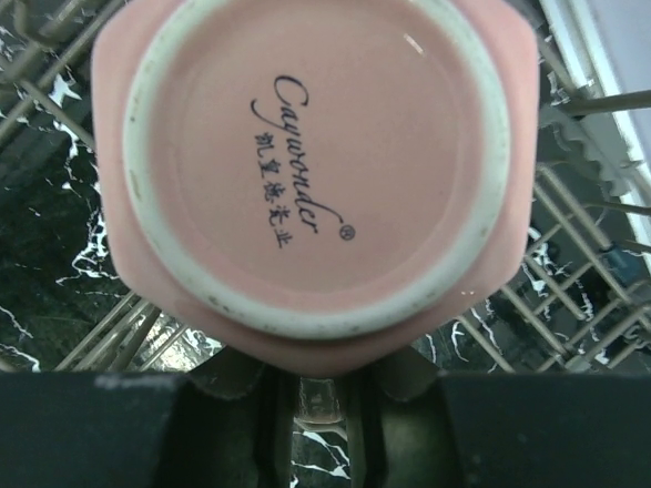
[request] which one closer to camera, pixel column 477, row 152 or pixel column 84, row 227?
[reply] The closer one is pixel column 477, row 152.
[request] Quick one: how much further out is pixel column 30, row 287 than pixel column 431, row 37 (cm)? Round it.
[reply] Depth difference is 16 centimeters.
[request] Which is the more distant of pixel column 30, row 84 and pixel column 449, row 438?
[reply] That would be pixel column 30, row 84.
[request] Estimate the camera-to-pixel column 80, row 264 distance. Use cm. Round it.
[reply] Roughly 23 centimeters from the viewpoint.
